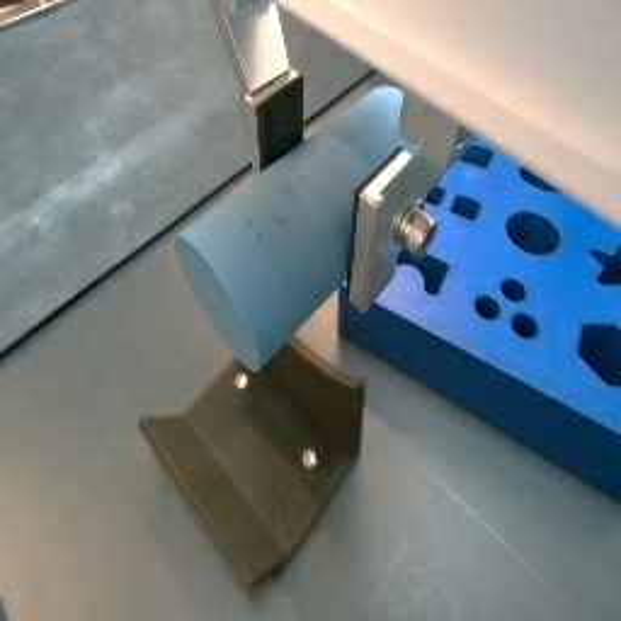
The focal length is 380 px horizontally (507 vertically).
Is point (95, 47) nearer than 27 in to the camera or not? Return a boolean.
True

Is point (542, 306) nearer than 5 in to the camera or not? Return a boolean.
False

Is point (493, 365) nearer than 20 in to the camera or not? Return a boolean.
True

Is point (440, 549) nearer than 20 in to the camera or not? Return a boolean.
True

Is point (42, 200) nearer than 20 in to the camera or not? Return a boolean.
True

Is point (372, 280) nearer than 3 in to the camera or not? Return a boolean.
False

